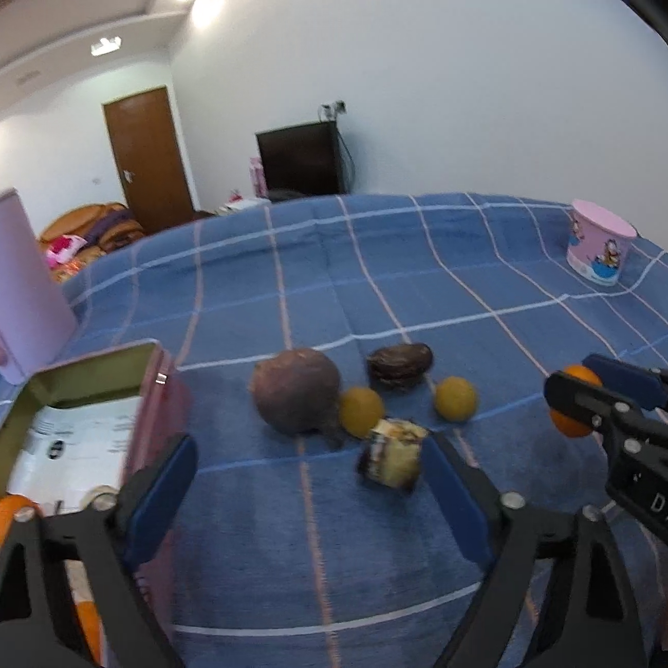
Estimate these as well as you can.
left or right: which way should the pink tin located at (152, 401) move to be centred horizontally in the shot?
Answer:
right
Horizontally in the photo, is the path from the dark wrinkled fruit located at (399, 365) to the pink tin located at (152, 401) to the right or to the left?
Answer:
left
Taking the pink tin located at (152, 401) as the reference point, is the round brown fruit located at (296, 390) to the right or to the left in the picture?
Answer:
right
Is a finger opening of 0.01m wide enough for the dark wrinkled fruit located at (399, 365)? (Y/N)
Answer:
N
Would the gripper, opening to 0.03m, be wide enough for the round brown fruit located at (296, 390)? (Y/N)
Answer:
N
